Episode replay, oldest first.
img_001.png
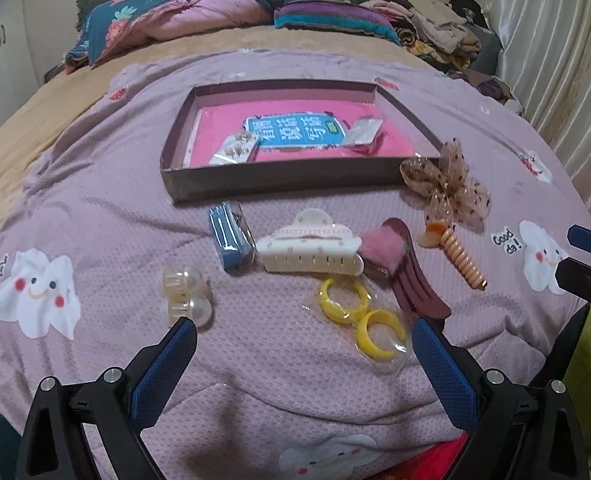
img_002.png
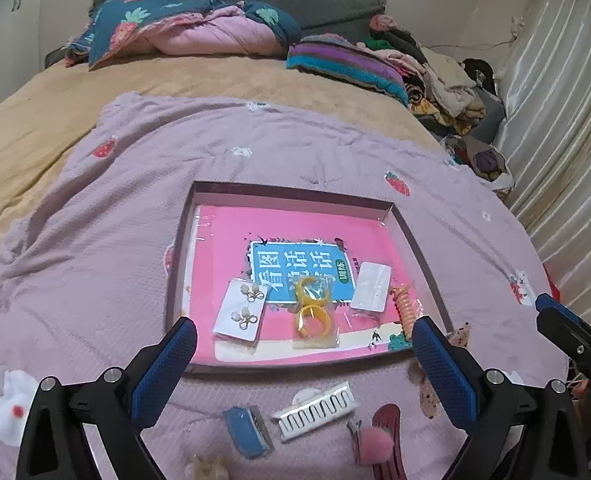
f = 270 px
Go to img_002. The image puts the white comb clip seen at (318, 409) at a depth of 18.5 centimetres.
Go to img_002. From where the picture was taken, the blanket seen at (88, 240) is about 25.2 centimetres away.
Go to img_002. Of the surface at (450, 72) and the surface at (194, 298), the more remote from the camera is the surface at (450, 72).
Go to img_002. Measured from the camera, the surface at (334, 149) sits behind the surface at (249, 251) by 21.3 centimetres.
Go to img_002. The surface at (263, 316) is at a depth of 25.8 centimetres.
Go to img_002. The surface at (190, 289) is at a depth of 25.9 centimetres.
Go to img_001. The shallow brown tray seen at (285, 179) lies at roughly 23.3 centimetres from the camera.
